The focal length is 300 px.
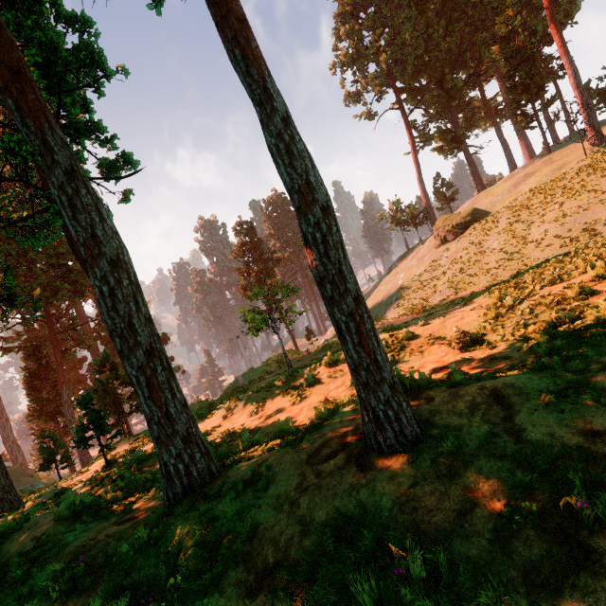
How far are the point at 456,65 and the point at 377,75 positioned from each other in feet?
49.0

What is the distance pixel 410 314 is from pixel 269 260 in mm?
27958

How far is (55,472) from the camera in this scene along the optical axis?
7119 cm

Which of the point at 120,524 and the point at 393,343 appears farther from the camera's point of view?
the point at 393,343

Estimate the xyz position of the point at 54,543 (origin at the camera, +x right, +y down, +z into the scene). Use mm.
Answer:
(-4813, 4648, 5867)

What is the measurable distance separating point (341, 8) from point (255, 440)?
220 feet

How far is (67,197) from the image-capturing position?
5.44 metres

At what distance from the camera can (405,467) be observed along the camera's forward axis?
4.12m

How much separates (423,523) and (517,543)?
0.88m

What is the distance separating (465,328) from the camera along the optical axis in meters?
10.8

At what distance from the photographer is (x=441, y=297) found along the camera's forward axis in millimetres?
26719

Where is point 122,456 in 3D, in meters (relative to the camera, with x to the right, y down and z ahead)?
(-8.83, 7.53, 14.84)

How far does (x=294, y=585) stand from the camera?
321 cm

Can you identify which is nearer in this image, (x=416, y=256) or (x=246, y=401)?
(x=246, y=401)

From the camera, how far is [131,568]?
4.44 meters

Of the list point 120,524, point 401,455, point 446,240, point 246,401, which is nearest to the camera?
point 401,455

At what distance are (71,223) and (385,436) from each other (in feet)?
21.3

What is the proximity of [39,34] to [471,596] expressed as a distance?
19494 mm

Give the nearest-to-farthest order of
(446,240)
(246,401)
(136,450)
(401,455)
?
1. (401,455)
2. (246,401)
3. (136,450)
4. (446,240)

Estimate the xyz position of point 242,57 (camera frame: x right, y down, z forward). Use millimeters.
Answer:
(-854, -3491, 4305)

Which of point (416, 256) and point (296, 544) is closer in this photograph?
point (296, 544)

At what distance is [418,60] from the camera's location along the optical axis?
48812 millimetres

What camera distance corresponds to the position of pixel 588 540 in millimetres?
2611
